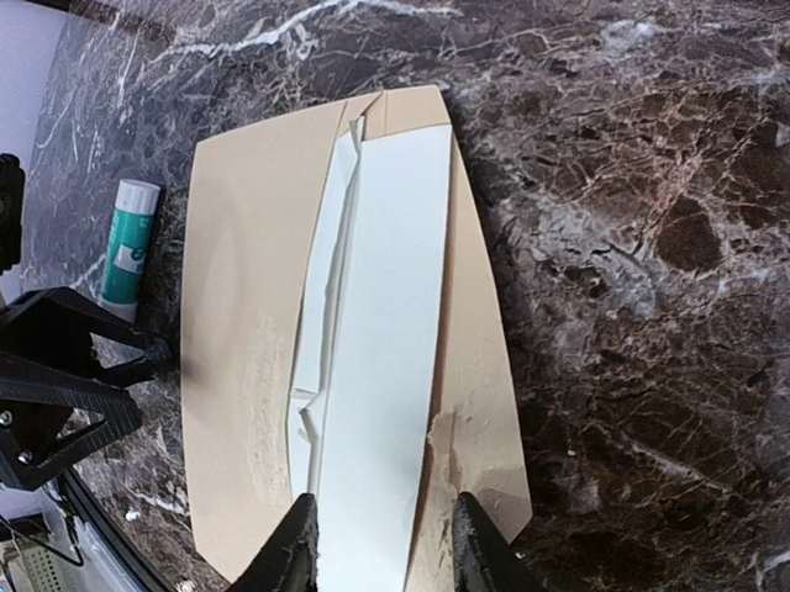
With the picture turned half a revolution, where would the gripper lie relative to the envelope, right or left?
Answer:
left
Between saying the envelope is on the photo's right and saying it is on the photo's left, which is the mistake, the second or the first?
Answer:
the first
